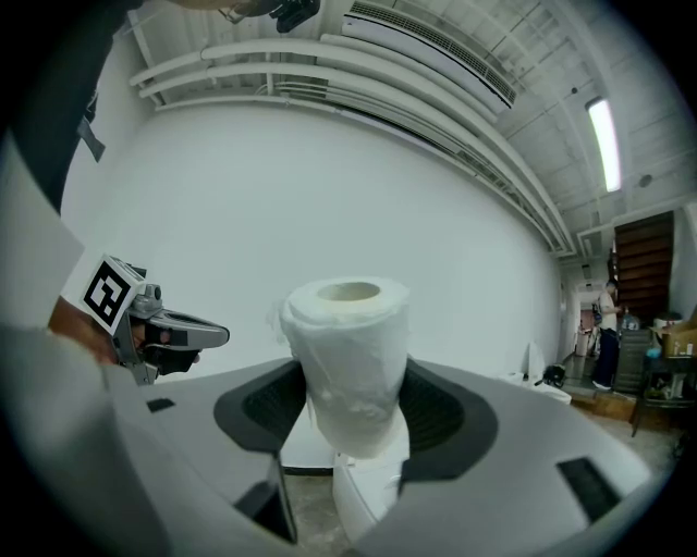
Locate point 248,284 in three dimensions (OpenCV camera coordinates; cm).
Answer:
(-50.6, 3.2, 72.6)

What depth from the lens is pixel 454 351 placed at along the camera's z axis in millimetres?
1012

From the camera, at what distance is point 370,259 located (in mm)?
918

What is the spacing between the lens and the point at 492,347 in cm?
114.3

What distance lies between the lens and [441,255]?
3.520 ft

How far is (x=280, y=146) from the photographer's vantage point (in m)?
0.848

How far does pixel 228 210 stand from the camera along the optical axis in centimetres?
72.8

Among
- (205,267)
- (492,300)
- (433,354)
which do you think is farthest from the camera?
(492,300)

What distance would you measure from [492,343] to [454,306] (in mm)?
658

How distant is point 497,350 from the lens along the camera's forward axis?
3.804ft

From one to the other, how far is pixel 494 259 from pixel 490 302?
0.431 meters

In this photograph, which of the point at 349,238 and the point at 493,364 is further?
the point at 493,364

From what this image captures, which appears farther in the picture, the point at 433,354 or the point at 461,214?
the point at 461,214

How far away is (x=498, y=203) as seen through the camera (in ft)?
4.753

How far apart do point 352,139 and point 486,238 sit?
4.712 ft

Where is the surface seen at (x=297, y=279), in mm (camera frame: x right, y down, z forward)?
(-272, 6, 796)

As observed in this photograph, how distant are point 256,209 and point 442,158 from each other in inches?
65.10
